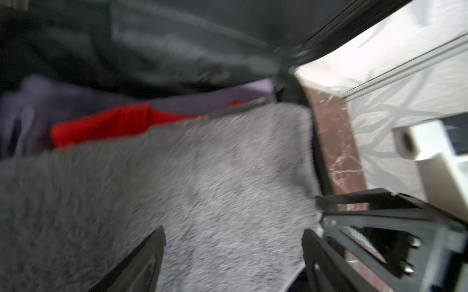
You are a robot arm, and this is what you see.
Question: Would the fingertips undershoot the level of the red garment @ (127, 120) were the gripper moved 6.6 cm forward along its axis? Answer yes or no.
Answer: Yes.

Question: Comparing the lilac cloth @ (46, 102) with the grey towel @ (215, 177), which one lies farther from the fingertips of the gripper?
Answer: lilac cloth

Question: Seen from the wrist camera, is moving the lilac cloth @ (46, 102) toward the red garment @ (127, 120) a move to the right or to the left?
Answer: right

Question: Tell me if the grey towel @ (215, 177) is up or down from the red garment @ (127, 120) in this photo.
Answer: down

